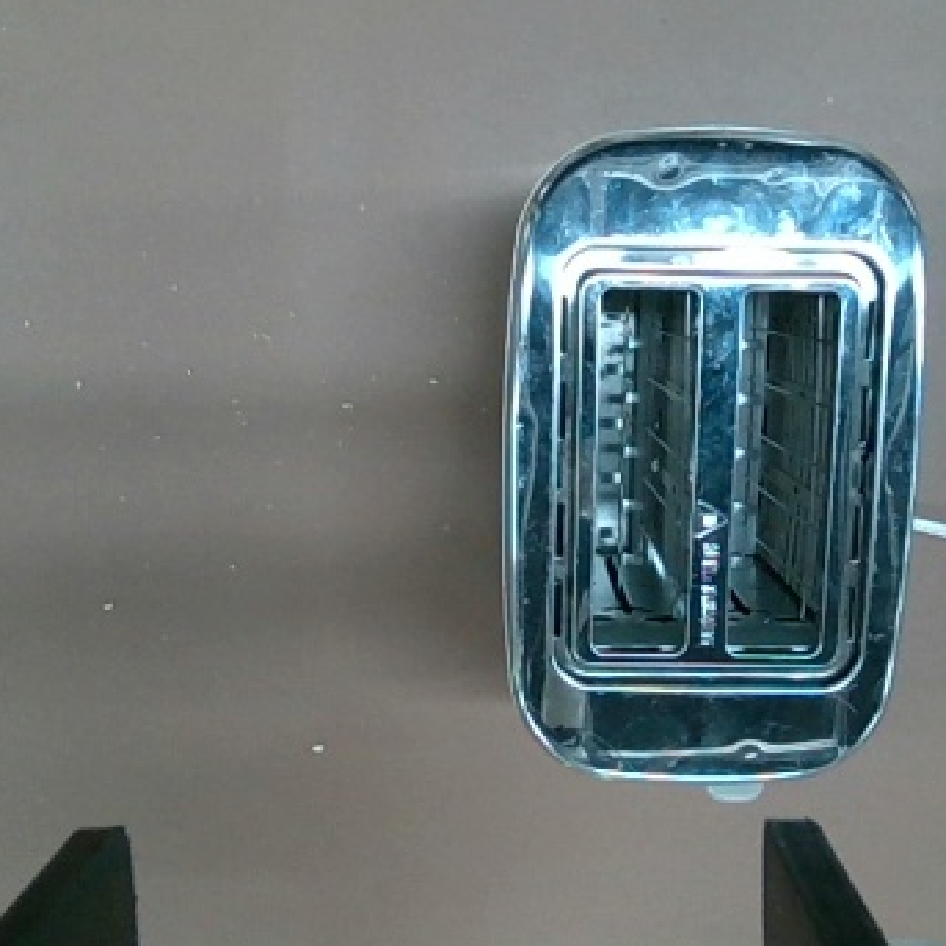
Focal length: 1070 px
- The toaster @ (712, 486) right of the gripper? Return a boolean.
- True
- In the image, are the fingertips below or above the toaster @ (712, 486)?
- Below.
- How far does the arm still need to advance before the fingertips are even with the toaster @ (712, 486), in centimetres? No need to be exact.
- Roughly 24cm.
